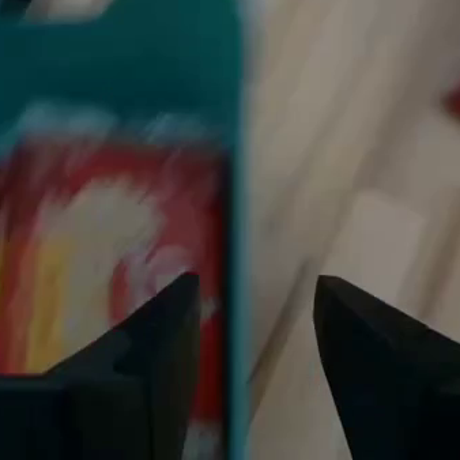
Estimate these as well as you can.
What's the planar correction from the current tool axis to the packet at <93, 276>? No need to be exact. left 0.07 m, down 0.04 m
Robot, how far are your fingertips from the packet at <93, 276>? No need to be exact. 0.11 m
